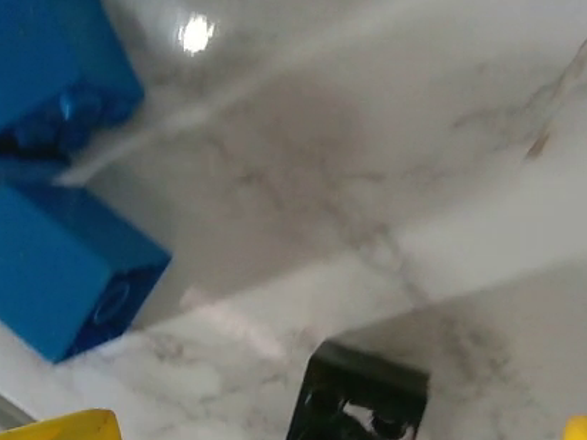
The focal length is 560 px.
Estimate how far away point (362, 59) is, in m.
0.155
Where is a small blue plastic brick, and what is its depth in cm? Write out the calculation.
Pixel: (54, 264)
Edge pixels: (10, 327), (104, 204)
Size in pixels = √((104 − 10)² + (327 − 204)²) = 155 px
Physical size ≈ 4.2 cm
Distance from the camera = focal length × physical size ÷ size in pixels = 560 × 4.2 ÷ 155 = 15.2 cm
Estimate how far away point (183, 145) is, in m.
0.166
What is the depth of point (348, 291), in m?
0.159
